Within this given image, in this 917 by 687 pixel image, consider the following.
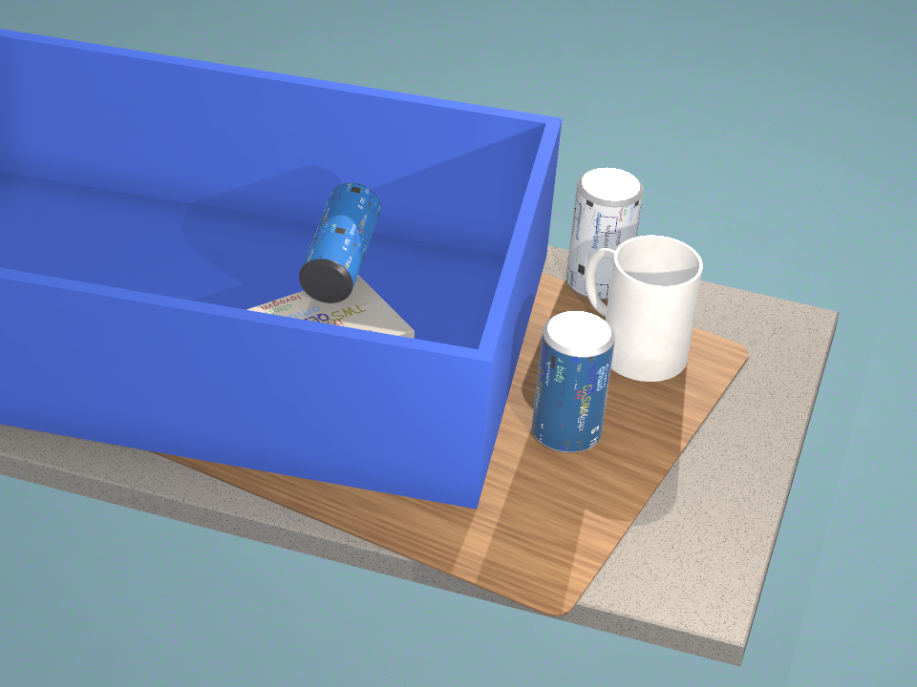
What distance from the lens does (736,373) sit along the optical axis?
7.375 ft

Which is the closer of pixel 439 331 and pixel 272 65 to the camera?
pixel 439 331

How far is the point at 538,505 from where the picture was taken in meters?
2.08

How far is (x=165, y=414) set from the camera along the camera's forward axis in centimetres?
206.7

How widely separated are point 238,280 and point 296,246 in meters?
0.08

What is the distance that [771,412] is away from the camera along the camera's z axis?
2.21 metres

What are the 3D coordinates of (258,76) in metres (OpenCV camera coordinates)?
(-0.200, -0.267, 2.295)

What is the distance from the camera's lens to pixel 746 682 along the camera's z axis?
2796 mm

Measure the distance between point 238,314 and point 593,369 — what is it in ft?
1.07

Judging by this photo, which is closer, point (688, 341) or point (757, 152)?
point (688, 341)

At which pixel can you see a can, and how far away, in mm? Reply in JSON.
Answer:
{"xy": [340, 243], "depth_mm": 2202}

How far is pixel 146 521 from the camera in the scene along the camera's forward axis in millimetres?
2948

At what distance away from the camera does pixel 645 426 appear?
7.127ft

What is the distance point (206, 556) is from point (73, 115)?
743mm

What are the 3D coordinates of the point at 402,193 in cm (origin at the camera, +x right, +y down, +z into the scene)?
(-5.7, -15.4, 234.6)

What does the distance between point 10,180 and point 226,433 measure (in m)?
0.50

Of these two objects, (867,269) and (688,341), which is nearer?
(688,341)

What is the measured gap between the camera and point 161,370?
6.681 feet
